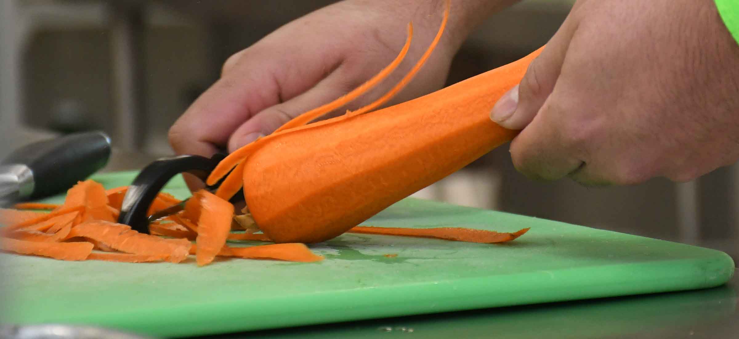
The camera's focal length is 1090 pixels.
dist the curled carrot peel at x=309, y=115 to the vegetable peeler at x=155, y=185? 8.3 centimeters
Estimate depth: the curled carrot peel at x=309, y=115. 54.8 centimeters
